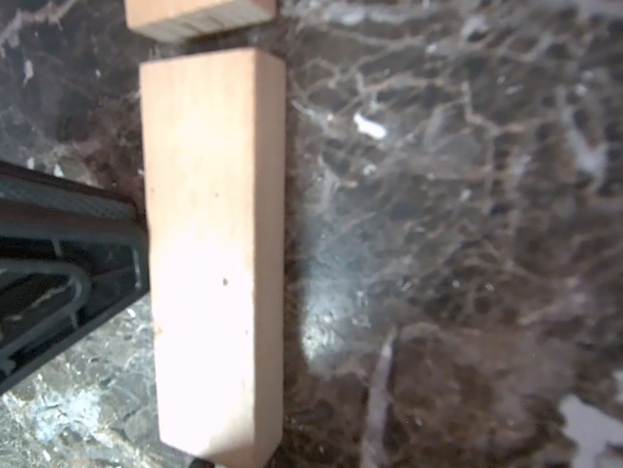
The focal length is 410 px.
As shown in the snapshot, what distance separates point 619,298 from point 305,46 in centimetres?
6.2

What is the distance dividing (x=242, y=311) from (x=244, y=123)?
31 mm

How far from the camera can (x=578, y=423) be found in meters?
0.07

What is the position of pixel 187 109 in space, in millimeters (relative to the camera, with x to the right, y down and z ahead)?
(-23, -21, 72)

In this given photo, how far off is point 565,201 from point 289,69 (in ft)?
0.16

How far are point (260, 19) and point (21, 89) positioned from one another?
0.08 m

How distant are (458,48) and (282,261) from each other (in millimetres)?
46

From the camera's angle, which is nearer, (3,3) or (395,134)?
(395,134)

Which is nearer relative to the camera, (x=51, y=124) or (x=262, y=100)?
(x=262, y=100)

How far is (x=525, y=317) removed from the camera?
0.07 m

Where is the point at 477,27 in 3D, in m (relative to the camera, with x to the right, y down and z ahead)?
(0.025, -0.030, 0.070)

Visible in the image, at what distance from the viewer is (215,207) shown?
7.3 centimetres

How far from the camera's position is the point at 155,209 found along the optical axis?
3.06 inches

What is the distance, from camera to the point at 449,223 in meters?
0.08

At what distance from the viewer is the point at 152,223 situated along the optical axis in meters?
0.08

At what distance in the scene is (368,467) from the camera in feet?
0.29

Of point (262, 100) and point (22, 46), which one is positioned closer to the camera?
point (262, 100)

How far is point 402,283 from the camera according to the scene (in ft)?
0.26

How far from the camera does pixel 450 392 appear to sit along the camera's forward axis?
8.0 cm

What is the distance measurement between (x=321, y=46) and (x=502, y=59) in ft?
0.10

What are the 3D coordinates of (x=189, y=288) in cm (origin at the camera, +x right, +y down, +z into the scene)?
(-2.4, 1.0, 7.8)
